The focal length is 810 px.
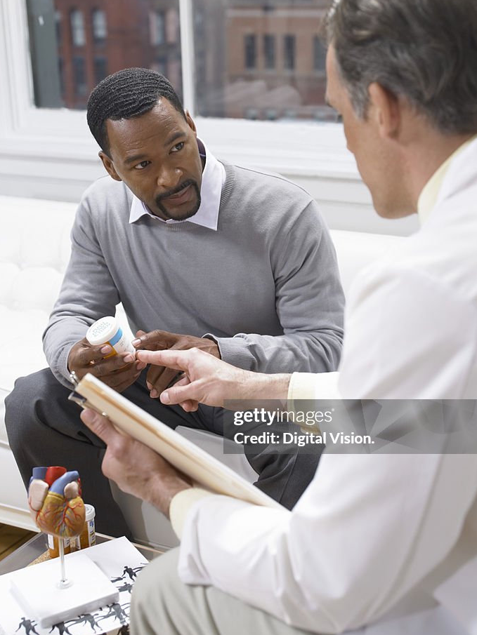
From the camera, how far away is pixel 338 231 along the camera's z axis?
2191mm

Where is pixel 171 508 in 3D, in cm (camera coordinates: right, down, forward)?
(-8, 24, 102)

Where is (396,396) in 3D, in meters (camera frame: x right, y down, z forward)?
(0.16, 0.08, 0.82)

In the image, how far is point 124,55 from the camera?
306 centimetres

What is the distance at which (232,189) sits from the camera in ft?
5.89

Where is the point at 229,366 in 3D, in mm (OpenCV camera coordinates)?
(-16, 87, 1444)

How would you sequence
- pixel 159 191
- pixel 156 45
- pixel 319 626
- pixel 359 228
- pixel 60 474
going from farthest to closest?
pixel 156 45 → pixel 359 228 → pixel 159 191 → pixel 60 474 → pixel 319 626

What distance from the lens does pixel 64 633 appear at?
131 centimetres

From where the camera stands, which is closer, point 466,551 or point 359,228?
point 466,551

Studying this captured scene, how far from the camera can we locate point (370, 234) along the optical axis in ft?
7.34

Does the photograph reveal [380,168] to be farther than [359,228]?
No

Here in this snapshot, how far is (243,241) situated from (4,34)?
5.66ft

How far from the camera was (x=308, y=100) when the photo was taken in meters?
2.70

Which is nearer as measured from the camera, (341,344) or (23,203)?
(341,344)

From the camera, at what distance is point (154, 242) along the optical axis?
1829 millimetres

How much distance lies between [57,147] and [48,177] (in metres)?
0.12

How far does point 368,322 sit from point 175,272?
104cm

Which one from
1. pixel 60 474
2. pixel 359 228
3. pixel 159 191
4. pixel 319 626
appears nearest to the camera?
pixel 319 626

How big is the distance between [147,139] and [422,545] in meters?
1.06

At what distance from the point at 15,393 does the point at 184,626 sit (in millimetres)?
965

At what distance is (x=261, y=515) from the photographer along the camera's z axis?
95 centimetres

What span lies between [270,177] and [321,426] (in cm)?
69

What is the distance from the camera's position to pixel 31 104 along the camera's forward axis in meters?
3.10
